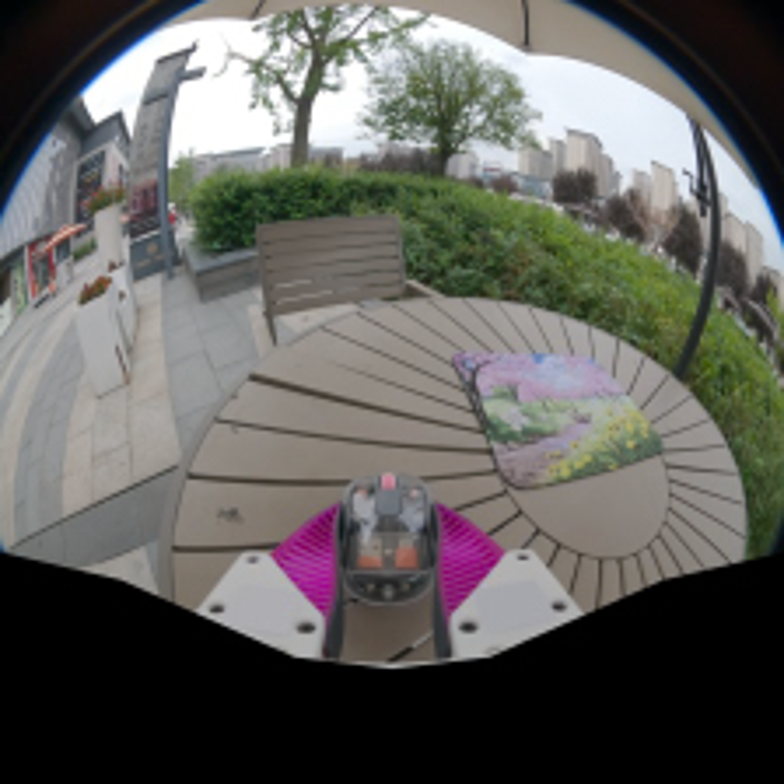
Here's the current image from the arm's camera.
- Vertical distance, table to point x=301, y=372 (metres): 0.000
